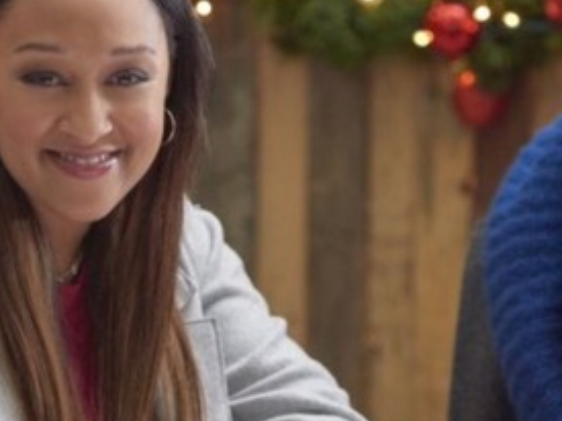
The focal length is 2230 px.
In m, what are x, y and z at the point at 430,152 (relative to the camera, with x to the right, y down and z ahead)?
(0.26, -0.10, 3.88)

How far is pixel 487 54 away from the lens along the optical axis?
368cm

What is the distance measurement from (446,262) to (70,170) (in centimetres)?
201

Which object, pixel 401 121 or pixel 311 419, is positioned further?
pixel 401 121

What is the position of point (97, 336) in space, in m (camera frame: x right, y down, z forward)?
(-0.17, 0.11, 2.02)

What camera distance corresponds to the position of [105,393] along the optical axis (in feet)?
6.55

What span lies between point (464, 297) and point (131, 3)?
3.02 ft

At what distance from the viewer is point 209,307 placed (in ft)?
6.98

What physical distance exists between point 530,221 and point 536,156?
0.10 metres

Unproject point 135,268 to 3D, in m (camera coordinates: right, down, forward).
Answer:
(-0.13, 0.05, 2.03)

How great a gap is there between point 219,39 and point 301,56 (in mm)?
201

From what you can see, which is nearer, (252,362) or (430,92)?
(252,362)

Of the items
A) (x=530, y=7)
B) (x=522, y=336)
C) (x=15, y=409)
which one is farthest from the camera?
(x=530, y=7)

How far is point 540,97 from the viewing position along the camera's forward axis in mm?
3761

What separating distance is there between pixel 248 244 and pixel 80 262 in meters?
2.12

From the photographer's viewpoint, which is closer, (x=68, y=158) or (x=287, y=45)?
(x=68, y=158)

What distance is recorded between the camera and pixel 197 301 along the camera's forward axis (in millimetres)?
2100

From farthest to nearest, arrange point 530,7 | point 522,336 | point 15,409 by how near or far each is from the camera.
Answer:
point 530,7, point 522,336, point 15,409

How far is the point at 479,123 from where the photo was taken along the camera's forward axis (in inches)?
149

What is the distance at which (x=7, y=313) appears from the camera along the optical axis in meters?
1.92

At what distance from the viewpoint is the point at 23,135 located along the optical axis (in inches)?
75.7

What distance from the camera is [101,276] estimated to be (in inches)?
80.1

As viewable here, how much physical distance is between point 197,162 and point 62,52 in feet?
0.85
